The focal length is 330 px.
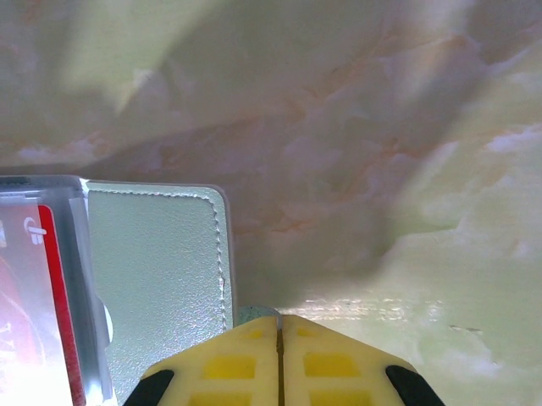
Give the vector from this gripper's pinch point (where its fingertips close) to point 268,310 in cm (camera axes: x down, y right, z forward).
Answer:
(0.5, -0.3, 3.5)

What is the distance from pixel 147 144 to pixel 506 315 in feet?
0.471

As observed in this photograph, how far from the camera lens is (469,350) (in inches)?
4.65

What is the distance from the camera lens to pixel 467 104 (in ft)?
0.344

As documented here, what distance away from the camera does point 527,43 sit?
3.92 inches

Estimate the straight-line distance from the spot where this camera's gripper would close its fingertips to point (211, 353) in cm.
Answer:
2.7

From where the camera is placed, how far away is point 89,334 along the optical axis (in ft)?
0.433

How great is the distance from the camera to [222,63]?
0.116 metres

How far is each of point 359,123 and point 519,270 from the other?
7.4cm

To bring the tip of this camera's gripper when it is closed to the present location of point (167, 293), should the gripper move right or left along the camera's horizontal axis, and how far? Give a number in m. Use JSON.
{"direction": "left", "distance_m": 0.040}

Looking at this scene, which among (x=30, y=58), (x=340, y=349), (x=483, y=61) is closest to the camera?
(x=340, y=349)

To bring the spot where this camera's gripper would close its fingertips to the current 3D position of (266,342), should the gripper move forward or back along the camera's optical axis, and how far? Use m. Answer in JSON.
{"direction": "back", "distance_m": 0.019}

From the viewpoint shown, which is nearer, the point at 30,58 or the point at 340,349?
the point at 340,349

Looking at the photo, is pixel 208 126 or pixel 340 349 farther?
pixel 208 126

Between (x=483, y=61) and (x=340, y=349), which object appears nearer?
(x=340, y=349)

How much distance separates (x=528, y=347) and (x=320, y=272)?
7.7 cm

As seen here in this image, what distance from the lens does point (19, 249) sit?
12.5cm

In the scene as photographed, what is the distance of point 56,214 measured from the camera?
12.1 cm

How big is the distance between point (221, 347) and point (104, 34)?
0.386 feet

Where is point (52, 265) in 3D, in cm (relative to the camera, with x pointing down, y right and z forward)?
(2.3, -8.4, 12.4)

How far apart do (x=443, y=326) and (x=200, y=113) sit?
0.117 meters

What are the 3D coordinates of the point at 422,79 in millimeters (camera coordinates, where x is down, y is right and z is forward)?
(-40, 48, 106)

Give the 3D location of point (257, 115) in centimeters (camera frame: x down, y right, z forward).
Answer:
(-3.1, -0.6, 11.7)

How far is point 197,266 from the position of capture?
0.115 metres

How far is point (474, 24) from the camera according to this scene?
0.101 meters

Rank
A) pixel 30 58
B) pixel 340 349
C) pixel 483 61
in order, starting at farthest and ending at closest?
pixel 30 58, pixel 483 61, pixel 340 349

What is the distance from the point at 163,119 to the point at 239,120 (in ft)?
0.095
